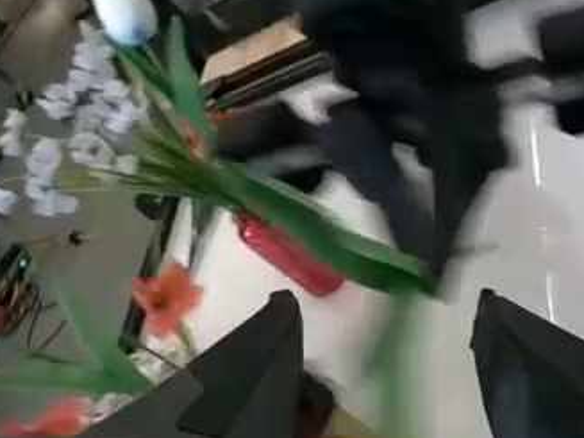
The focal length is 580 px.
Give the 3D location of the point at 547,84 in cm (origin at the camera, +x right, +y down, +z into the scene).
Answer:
(10.0, -5.2, 21.8)

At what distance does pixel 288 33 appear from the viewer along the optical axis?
901 mm

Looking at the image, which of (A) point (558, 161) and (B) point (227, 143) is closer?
(B) point (227, 143)

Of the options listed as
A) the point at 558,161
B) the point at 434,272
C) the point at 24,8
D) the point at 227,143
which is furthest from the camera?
the point at 24,8

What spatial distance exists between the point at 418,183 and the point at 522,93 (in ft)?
0.18

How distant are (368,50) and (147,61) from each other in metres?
0.25

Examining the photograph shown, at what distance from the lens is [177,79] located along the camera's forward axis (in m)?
0.44

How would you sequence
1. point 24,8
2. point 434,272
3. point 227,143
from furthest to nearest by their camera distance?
point 24,8 → point 227,143 → point 434,272

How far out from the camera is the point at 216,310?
671mm

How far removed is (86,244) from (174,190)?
2.45 m

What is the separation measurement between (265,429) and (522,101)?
194 millimetres

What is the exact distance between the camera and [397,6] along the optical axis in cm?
20.9

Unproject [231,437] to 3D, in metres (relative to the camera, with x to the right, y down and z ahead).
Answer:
(-0.006, 0.023, 0.061)

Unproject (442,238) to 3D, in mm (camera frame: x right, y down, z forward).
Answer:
(58, 8, 219)

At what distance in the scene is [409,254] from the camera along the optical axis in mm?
228

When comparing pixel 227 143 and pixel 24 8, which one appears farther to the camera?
pixel 24 8

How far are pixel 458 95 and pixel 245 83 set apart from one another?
0.70 m

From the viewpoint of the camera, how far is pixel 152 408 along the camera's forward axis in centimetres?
6.6

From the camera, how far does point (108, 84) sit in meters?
0.40

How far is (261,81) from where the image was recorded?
860 mm

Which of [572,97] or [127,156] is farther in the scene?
[127,156]

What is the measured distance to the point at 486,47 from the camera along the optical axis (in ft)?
2.07

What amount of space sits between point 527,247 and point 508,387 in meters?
0.42
